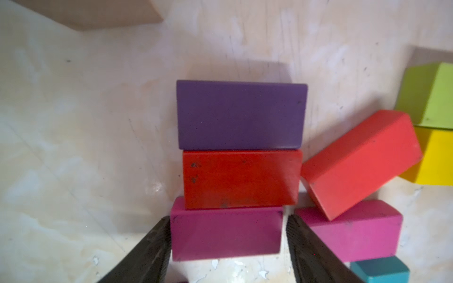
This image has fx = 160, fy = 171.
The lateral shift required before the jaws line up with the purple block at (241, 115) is 0.6 centimeters right.
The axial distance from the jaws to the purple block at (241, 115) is 0.8 centimeters.
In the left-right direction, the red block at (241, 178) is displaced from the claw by 0.7 centimeters right.
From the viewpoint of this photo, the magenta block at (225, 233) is 8.5 centimeters away.
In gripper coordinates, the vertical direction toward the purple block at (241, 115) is up.
